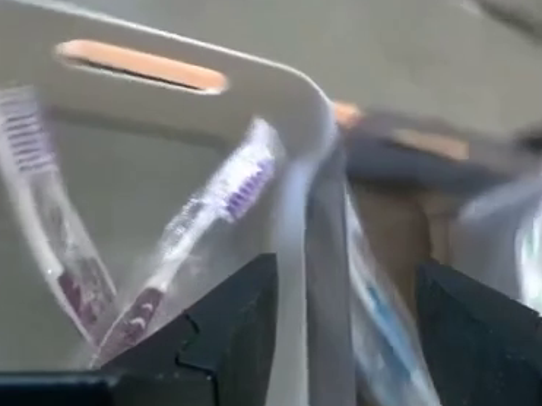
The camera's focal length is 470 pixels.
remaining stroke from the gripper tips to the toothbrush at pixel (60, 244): 1.8in
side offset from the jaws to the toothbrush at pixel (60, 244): Left: 3.6in
